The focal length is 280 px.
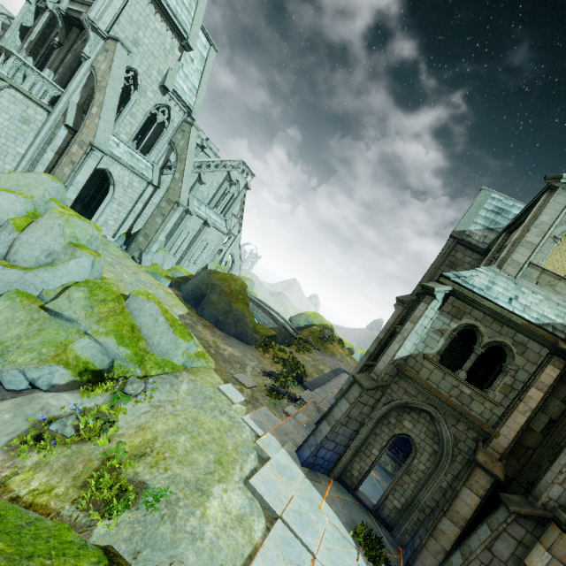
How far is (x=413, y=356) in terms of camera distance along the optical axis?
10.3 metres

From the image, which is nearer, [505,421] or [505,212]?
[505,421]

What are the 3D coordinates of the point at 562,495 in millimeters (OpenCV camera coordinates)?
(6989, 5311, 7066)

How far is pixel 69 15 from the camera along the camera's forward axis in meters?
17.9

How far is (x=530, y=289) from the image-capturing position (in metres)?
10.1

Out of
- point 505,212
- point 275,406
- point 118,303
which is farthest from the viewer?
point 505,212

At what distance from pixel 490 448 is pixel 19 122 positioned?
27.5m

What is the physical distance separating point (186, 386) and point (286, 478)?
4678 millimetres

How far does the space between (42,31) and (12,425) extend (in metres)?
26.5

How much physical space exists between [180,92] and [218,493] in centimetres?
2589

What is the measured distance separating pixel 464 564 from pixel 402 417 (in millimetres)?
3817

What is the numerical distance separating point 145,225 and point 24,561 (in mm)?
22833

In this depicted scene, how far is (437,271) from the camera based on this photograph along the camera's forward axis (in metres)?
19.7

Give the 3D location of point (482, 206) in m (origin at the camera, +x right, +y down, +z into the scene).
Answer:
(14.51, -5.57, 20.59)

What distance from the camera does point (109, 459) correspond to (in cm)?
700

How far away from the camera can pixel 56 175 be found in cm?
1612

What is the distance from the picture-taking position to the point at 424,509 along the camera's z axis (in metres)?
9.30

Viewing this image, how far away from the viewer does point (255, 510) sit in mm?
7340

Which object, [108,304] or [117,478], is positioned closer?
[117,478]

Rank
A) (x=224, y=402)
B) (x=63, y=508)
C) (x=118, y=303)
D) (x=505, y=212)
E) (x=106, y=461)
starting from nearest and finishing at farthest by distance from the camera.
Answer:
(x=63, y=508) < (x=106, y=461) < (x=224, y=402) < (x=118, y=303) < (x=505, y=212)

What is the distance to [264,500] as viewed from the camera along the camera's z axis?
7602mm

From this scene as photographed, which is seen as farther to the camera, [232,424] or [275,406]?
[275,406]

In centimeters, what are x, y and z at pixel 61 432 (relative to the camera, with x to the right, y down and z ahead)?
(-564, 379, 721)
